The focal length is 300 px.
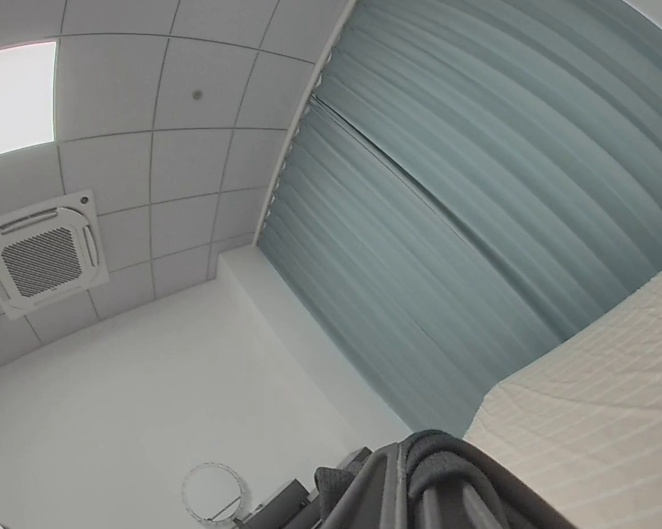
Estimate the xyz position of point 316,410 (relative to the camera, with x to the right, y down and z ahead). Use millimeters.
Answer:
(-173, 1353, 2629)

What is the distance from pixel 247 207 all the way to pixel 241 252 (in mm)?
547

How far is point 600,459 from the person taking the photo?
0.404 meters

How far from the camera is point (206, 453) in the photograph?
217.3 cm

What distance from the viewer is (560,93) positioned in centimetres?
112.2

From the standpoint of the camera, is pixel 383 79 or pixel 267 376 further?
pixel 267 376

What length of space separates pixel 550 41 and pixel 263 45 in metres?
1.758

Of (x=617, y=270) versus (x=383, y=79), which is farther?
(x=383, y=79)

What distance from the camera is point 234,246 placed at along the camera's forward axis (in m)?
3.314

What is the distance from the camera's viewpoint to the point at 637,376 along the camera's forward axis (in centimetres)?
49.6

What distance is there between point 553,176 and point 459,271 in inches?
32.49

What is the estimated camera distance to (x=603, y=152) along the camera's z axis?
103.6cm

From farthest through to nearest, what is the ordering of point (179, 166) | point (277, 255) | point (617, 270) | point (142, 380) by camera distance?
point (277, 255), point (142, 380), point (179, 166), point (617, 270)

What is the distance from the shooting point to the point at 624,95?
0.889 m

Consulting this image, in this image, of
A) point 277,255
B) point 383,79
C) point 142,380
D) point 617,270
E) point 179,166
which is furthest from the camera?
point 277,255

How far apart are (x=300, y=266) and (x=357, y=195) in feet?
3.393

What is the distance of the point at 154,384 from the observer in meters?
2.439

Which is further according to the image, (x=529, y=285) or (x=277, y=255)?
(x=277, y=255)

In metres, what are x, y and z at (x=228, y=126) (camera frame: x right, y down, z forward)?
(-0.801, -1.033, 2.180)

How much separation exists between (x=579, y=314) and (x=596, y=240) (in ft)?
1.446

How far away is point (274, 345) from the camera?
2.848 m

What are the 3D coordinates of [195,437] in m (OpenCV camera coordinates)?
(-1.213, 1.409, 2.242)

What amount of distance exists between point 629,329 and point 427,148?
1501 millimetres
